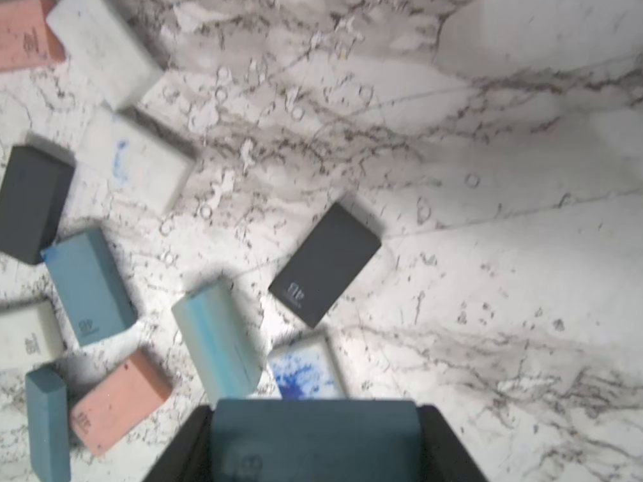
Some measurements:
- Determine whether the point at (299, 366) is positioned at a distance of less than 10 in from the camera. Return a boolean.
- True
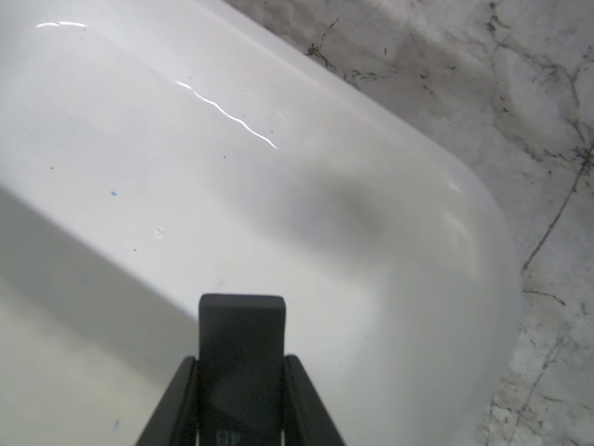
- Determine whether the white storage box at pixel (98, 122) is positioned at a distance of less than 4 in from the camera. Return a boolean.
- False
